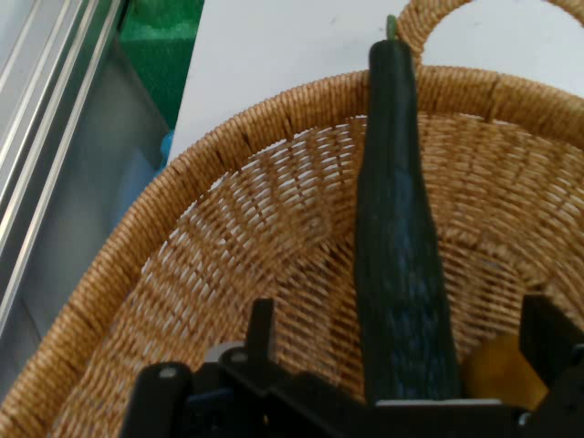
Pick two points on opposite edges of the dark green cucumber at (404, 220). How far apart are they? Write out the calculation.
Actual span ≈ 3.0 cm
Edges: (355, 225), (432, 218)
Span in pixels = √((432 − 355)² + (225 − 218)²) = 77 px
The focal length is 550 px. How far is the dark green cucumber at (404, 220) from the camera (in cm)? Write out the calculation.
Depth = focal length × actual span / span in pixels = 550 × 3.0 / 77 = 21.4 cm
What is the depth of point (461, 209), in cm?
28.6
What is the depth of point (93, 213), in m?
0.631
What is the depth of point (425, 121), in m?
0.269
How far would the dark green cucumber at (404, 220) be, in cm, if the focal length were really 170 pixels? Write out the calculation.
Depth = focal length × actual span / span in pixels = 170 × 3.0 / 77 = 6.6 cm
